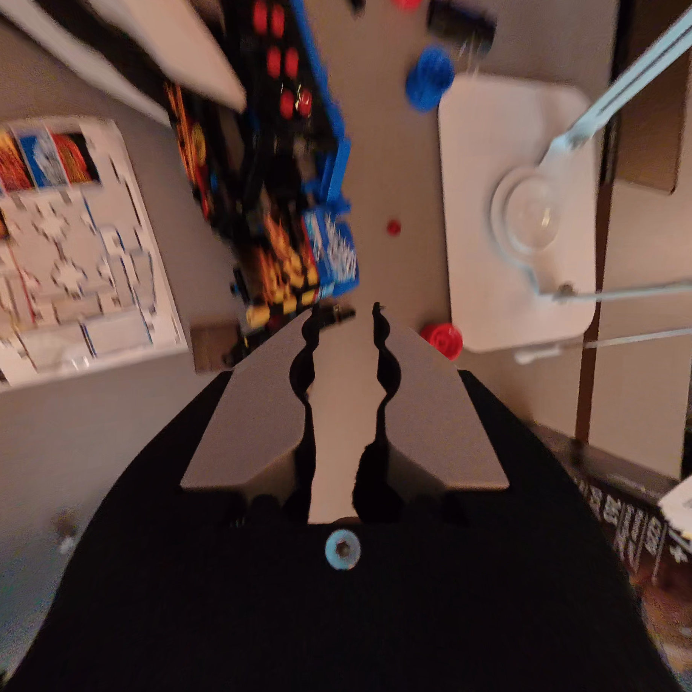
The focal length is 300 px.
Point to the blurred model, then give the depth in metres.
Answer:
[286,251], 0.152 metres

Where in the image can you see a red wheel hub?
[441,339]

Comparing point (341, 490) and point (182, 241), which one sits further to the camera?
point (341, 490)

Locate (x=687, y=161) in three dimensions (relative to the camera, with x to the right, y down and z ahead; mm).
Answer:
(378, -204, 331)

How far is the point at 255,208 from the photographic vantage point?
143mm

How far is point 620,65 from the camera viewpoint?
29.6 centimetres

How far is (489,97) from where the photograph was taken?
253 mm

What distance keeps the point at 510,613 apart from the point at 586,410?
362 millimetres

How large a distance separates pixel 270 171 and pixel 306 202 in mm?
25

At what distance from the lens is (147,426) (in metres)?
0.21

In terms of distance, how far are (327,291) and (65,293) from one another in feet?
0.54

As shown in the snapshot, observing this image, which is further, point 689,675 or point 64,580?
point 689,675

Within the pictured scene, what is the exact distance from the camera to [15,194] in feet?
0.58

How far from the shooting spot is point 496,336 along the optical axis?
0.913ft

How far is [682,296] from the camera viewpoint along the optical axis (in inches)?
13.75

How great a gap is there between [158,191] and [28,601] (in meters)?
0.27

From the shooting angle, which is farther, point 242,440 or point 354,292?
point 354,292

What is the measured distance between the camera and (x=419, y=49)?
235 mm

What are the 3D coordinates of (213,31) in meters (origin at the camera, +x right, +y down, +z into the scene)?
(-0.058, -0.139, 0.131)
